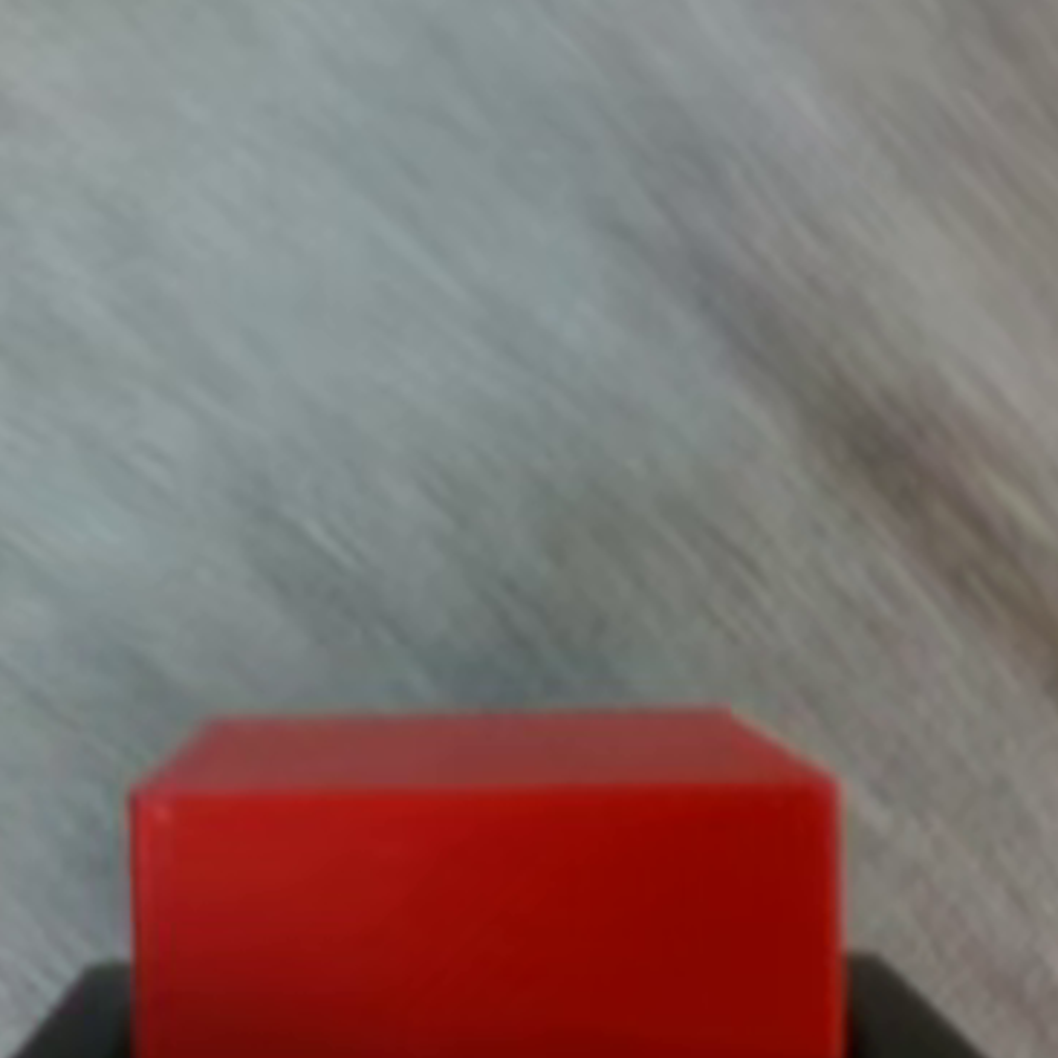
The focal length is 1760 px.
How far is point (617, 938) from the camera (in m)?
0.106
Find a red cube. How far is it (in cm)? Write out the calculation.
Pixel: (492, 981)
Edges: (137, 1001), (842, 1001)
Span in pixels = 842 - 137 = 705 px
True span ≈ 4.2 cm
Distance from the camera = focal length × true span / span in pixels = 1760 × 4.2 / 705 = 10.5 cm
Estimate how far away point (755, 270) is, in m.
0.224
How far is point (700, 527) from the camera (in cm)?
22.6
